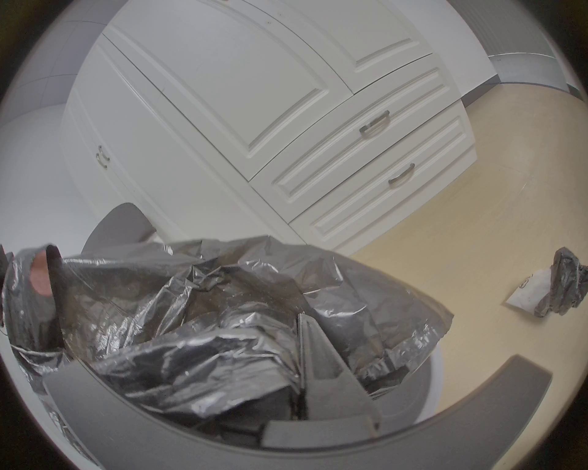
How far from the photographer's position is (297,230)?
540 mm

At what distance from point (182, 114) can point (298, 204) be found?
0.47 m

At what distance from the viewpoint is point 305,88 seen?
0.33 m

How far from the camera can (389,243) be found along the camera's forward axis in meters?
0.51

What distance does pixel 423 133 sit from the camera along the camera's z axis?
1.178ft

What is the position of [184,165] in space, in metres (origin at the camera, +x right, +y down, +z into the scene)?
(-0.355, -0.226, 0.426)

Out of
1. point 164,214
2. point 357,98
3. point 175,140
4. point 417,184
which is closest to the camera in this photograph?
point 357,98

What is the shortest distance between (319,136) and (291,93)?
0.14 m

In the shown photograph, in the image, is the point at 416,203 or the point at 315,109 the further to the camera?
the point at 416,203

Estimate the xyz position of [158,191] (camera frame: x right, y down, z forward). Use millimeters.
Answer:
(-502, -162, 464)

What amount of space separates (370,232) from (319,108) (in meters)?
0.44

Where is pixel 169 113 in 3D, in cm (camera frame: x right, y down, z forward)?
(-39.3, -38.4, 33.8)

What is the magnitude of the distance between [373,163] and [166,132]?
66.2 centimetres

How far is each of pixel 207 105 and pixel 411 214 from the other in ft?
2.51

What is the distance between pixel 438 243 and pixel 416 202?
191mm

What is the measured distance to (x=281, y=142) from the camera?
403 millimetres

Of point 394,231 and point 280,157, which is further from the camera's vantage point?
point 394,231

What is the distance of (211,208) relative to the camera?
50.2 centimetres

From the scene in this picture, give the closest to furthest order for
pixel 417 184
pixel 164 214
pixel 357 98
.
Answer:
pixel 357 98 < pixel 417 184 < pixel 164 214

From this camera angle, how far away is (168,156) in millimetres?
407

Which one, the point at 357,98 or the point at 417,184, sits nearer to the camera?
the point at 357,98

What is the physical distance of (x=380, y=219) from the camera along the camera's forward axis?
1.704 ft

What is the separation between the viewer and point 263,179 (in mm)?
453
